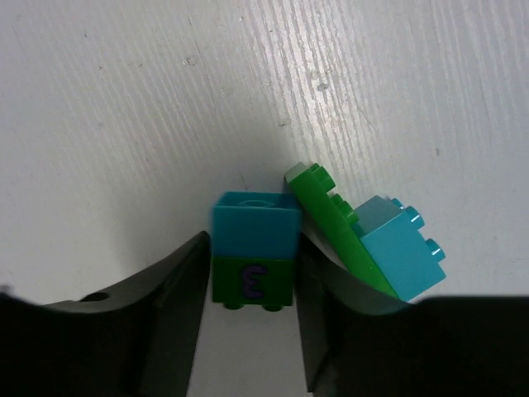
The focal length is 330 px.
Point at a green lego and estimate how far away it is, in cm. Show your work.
Location: (243, 280)
Edges: (212, 282), (292, 285)
Span in the image = √((292 − 212)² + (285 − 282)²) = 80 px
True span ≈ 3.0 cm
Distance = focal length × true span / span in the image = 330 × 3.0 / 80 = 12.4 cm
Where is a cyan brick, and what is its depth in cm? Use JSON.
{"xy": [388, 227], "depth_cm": 11.6}
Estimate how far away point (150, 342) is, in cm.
7.3
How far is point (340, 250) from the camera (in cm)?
11.9
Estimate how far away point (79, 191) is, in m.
0.148
